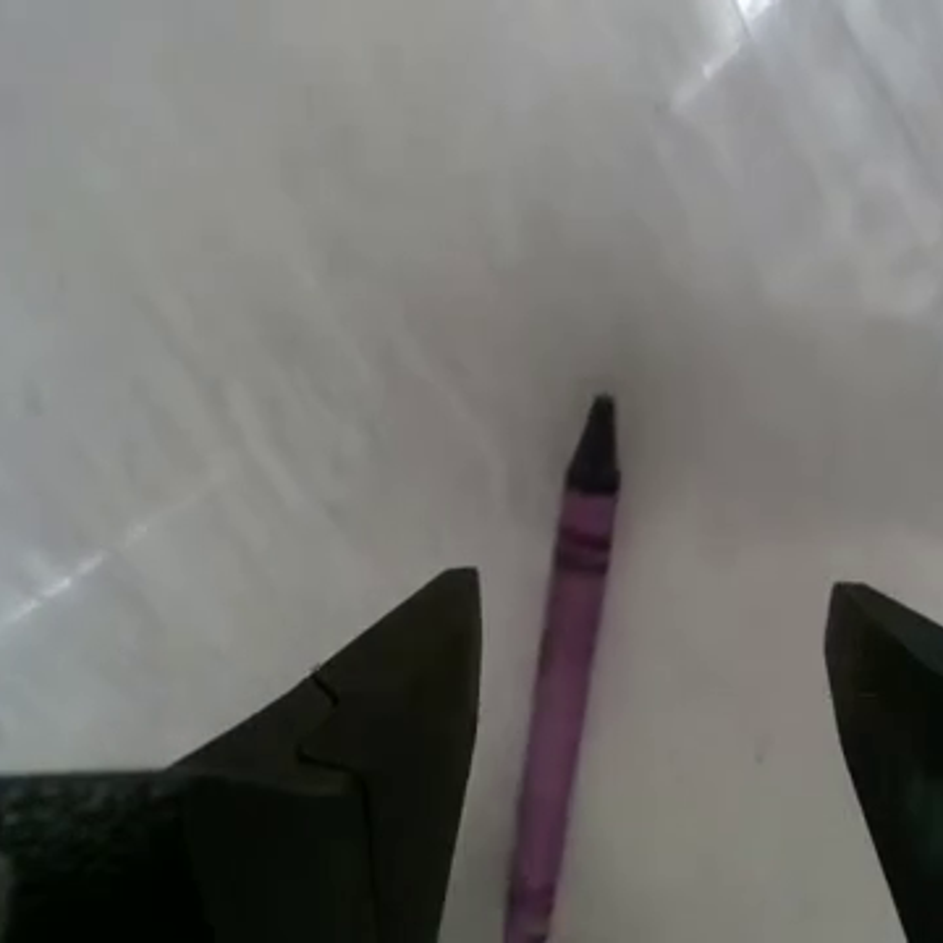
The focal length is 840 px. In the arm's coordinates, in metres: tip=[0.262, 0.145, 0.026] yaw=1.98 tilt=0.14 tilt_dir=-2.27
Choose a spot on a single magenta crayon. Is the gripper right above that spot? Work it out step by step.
Single magenta crayon: pixel (567, 629)
Where the gripper would land: (660, 573)
Offset right in the image ≈ -0.013 m
Offset up in the image ≈ -0.008 m
Image right, in the arm's axes = (cos(yaw), sin(yaw)) = (cos(1.98), sin(1.98)) = (-0.398, 0.917)
Image up, in the arm's axes = (-sin(yaw), cos(yaw)) = (-0.917, -0.398)
Move = offset right · image right + offset up · image up = -0.013 · (-0.398, 0.917) + (-0.008) · (-0.917, -0.398) = (0.013, -0.009) m
Goal = tip + move = (0.262, 0.145) + (0.013, -0.009) = (0.275, 0.136) m
Distance to move = √(0.013² + (-0.009)²) = 0.016 m
Lined up (within 0.02 m)? 0.016 < 0.02, so yes
